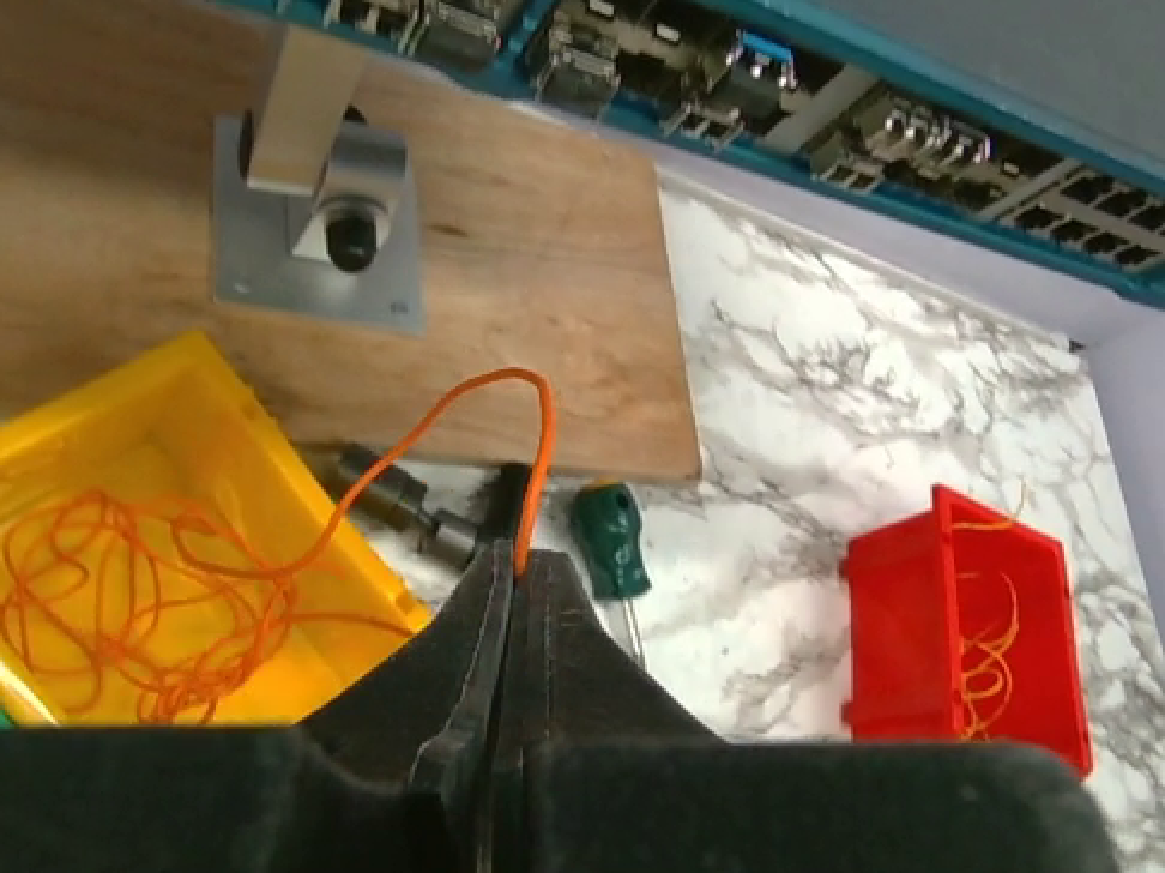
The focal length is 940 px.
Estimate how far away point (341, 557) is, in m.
0.335
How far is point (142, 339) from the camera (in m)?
0.385
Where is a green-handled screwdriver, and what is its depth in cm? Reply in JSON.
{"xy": [605, 516], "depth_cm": 46.3}
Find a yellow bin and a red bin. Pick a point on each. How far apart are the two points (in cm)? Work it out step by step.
Yellow bin: at (164, 428), depth ≈ 36.6 cm
Red bin: at (909, 627), depth ≈ 52.9 cm
Difference across the image ≈ 36.7 cm
Depth difference = 52.9 − 36.6 = 16.3 cm
Straight-line distance = √(difference across the image² + depth difference²) = √(36.7² + 16.3²) = 40.2 cm
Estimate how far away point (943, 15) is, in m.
0.189
